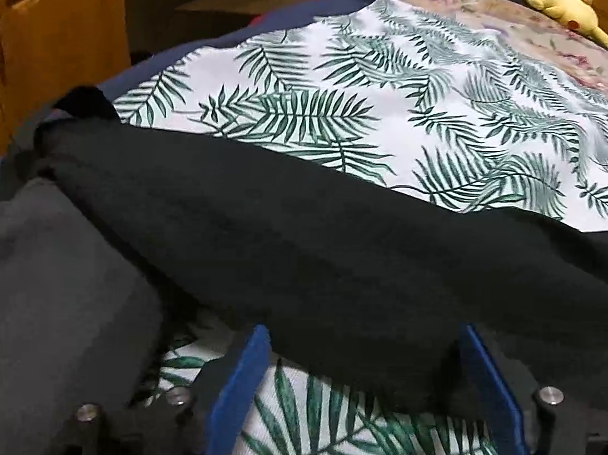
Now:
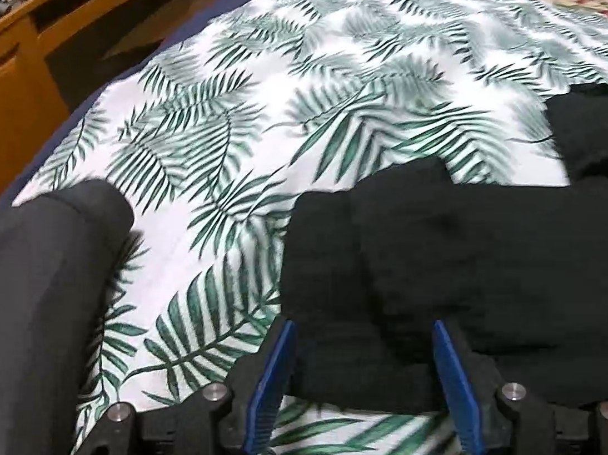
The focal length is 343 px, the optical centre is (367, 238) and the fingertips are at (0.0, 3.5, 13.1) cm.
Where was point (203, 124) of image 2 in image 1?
[310, 145]
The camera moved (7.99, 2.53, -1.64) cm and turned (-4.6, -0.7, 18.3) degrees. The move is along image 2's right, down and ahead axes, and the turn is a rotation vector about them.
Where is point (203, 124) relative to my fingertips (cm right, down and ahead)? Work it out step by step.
Same point in image 1: (310, 145)
Lens distortion: too large to triangulate
Estimated depth ≈ 26.0 cm
Right of the camera ≈ -14.2 cm
Down from the camera ≈ -9.8 cm
From the fingertips = (right, down, depth) - fingertips = (-14.2, -9.8, 26.0) - (0.0, 3.5, 13.1) = (-14.2, -13.3, 12.9) cm
Between the fingers? no
